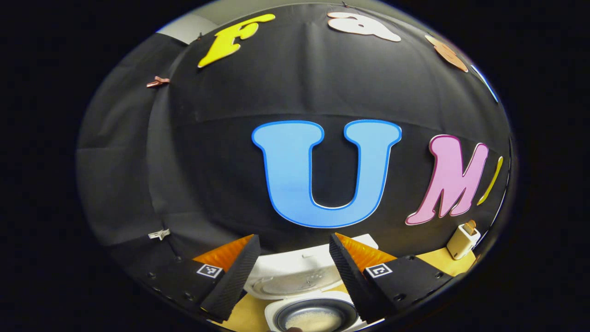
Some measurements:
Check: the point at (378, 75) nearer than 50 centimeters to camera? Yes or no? yes
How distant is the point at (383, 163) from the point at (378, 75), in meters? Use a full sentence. Measured point to point, the point at (378, 75) and the point at (383, 163) are 0.233 meters apart.
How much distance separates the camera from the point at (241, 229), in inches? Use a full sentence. The camera sees the point at (241, 229) at a depth of 18.2 inches.
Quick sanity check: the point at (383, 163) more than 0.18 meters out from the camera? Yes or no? yes
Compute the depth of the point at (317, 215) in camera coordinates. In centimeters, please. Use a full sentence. From where the picture was taken, the point at (317, 215) is about 36.3 centimeters away.
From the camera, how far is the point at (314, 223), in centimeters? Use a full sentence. The camera is separated from the point at (314, 223) by 36.9 centimeters.
